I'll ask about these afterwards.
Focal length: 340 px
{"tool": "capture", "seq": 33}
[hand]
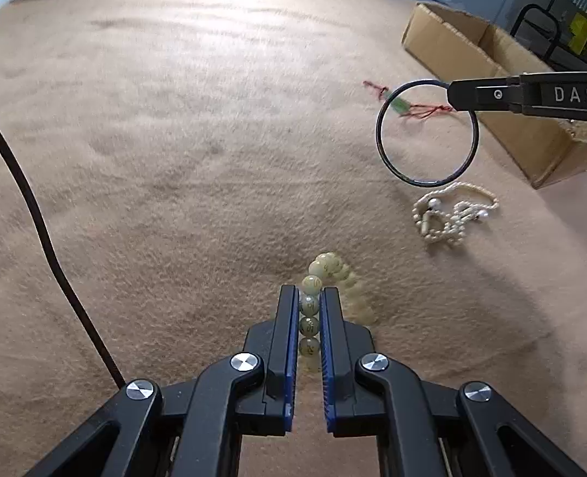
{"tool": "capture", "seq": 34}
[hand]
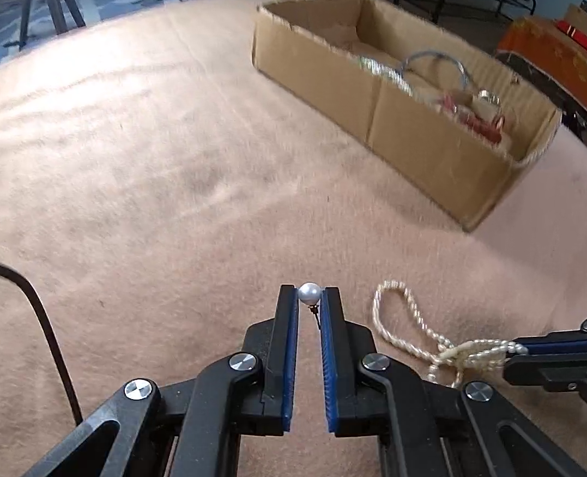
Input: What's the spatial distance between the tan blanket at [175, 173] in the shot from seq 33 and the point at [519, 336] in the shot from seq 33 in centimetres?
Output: 24.0 cm
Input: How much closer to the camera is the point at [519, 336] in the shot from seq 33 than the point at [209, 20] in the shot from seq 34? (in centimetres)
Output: 18.5 cm
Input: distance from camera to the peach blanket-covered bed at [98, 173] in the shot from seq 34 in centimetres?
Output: 20.1 cm
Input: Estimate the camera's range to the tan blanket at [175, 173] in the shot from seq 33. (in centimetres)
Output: 19.5 cm
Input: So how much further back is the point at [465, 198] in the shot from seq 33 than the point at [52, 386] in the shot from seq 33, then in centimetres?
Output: 10.5 cm
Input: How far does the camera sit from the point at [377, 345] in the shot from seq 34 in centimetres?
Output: 16.0 cm
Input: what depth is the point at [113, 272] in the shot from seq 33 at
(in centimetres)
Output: 15.6 cm
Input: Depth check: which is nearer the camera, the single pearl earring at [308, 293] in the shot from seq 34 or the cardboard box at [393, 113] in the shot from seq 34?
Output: the single pearl earring
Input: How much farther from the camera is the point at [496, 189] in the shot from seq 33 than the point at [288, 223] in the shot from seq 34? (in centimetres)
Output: 4.2 cm
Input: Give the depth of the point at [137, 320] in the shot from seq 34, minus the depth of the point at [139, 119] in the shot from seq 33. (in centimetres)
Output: -6.3 cm
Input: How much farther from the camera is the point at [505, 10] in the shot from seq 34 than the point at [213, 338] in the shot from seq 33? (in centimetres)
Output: 195.6 cm
